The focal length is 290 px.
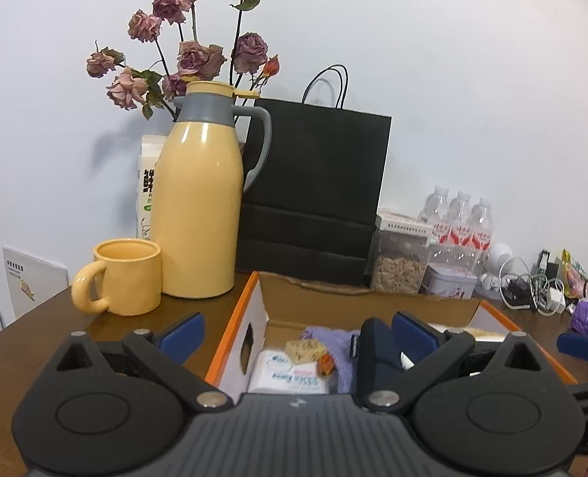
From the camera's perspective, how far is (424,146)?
58.2 cm

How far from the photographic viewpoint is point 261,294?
0.354m

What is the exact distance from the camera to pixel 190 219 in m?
0.374

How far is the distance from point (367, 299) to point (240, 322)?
7.00 inches

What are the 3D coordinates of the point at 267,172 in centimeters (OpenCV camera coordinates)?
(-4.7, -11.8, 51.1)

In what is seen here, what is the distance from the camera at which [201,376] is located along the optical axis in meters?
0.249

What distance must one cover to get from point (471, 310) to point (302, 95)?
519mm

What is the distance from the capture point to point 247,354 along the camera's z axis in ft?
0.812

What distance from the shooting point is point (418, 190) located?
605mm

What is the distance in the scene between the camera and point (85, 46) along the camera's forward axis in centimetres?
54.5

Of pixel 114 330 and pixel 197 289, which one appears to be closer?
pixel 114 330

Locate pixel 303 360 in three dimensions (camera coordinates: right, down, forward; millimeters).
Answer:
(8, 101, 228)

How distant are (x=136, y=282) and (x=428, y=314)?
0.380m

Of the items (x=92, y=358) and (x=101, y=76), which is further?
(x=101, y=76)

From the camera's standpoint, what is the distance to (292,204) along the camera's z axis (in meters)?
0.516

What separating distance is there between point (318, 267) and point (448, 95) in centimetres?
49.5

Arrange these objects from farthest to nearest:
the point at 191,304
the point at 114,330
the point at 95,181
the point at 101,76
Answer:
the point at 95,181 → the point at 101,76 → the point at 191,304 → the point at 114,330

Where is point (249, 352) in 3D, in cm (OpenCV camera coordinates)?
(-4.1, 10.4, 25.3)

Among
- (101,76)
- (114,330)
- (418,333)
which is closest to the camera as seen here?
(418,333)

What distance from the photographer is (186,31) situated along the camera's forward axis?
540 mm

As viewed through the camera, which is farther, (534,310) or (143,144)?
(534,310)

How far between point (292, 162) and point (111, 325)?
1.263 feet

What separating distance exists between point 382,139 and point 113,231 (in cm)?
66.5
